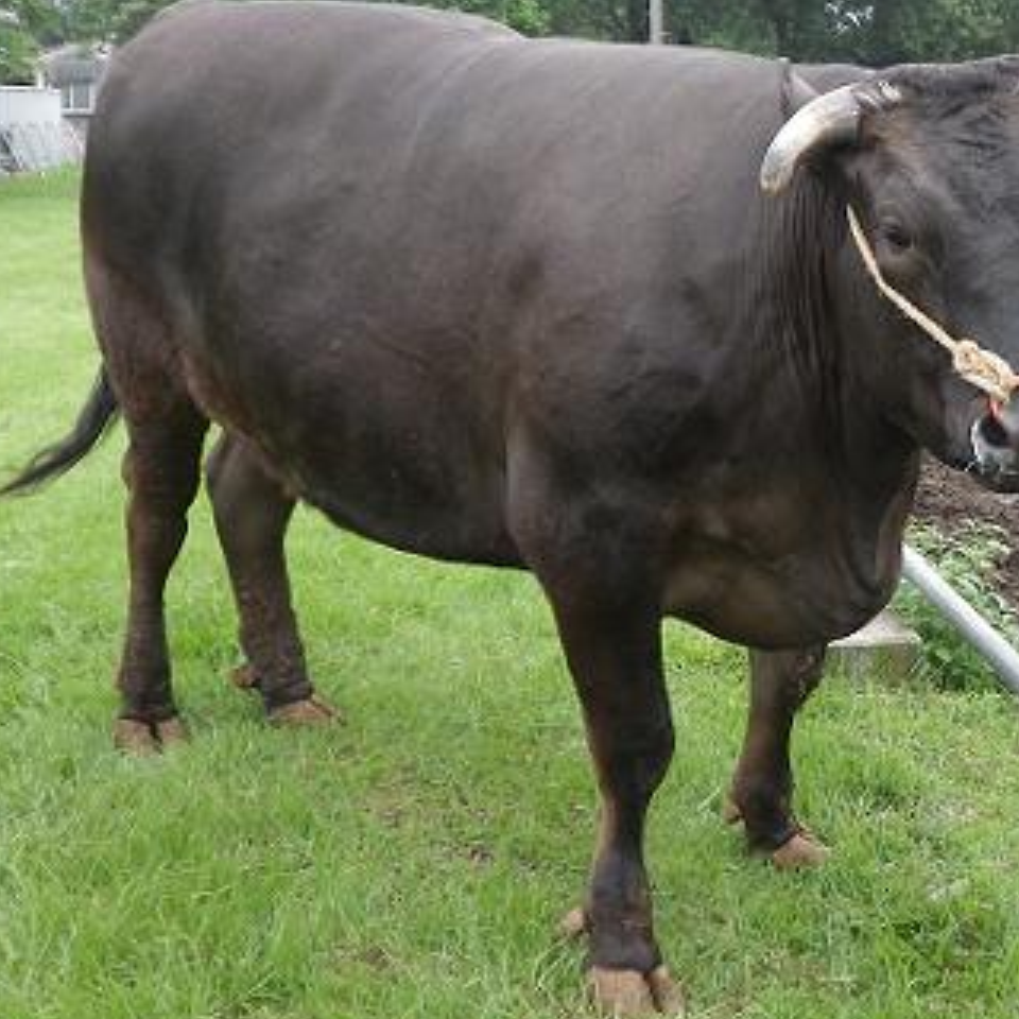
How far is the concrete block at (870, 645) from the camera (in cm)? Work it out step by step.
Edges: (828, 654), (920, 654)
Physical size ≈ 25.0 cm
Size in pixels = 920 - 828 = 92 px
Focal length ≈ 1680 px
Distance = focal length × physical size / size in pixels = 1680 × 25.0 / 92 = 456.5 cm
